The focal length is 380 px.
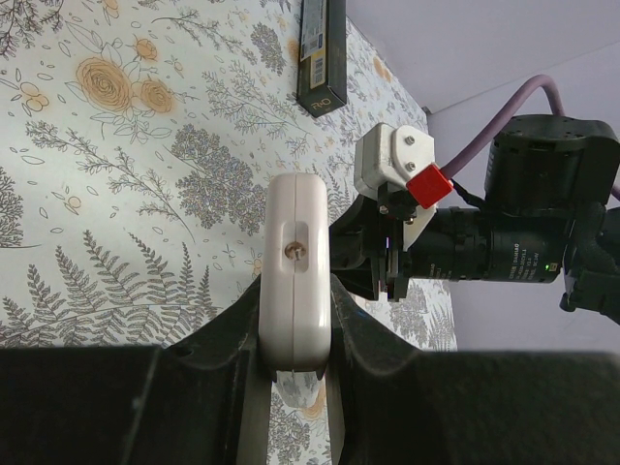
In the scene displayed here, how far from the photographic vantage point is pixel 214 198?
12.93 inches

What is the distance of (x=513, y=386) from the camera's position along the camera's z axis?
3.2 cm

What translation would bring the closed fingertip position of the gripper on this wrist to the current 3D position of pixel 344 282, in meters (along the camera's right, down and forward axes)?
(0.039, 0.024, 0.196)

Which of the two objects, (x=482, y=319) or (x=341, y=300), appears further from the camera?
(x=482, y=319)

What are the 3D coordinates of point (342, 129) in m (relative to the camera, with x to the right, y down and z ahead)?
(0.058, -0.154, 0.547)

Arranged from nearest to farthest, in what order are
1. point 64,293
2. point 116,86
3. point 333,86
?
point 64,293, point 116,86, point 333,86

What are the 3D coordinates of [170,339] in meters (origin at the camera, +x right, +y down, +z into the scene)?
(-0.094, 0.073, 0.268)

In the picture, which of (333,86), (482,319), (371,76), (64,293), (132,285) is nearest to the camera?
(64,293)

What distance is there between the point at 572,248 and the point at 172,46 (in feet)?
1.146

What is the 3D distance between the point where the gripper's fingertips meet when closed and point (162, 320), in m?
0.158

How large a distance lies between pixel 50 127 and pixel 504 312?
0.807 m

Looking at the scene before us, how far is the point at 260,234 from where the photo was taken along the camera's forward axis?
36.5cm

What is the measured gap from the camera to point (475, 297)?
0.804 metres

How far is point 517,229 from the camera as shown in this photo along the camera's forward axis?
268mm

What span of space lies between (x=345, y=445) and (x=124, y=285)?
222 mm

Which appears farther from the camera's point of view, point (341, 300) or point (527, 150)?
point (527, 150)

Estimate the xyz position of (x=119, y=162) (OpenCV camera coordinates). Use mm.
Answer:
(-128, -52, 265)

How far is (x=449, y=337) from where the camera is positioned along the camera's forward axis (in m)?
0.740

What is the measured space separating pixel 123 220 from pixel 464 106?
2.943ft

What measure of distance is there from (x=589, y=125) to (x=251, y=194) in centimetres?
26.5

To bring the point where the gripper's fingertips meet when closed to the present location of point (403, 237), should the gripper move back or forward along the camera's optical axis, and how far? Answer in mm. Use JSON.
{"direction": "forward", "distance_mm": 106}

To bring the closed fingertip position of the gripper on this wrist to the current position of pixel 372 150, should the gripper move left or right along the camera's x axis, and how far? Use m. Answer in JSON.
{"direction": "right", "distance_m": 0.043}

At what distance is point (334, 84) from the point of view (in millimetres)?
451

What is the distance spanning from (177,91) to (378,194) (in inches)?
8.00

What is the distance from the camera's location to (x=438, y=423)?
0.030m

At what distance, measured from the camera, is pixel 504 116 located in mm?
201
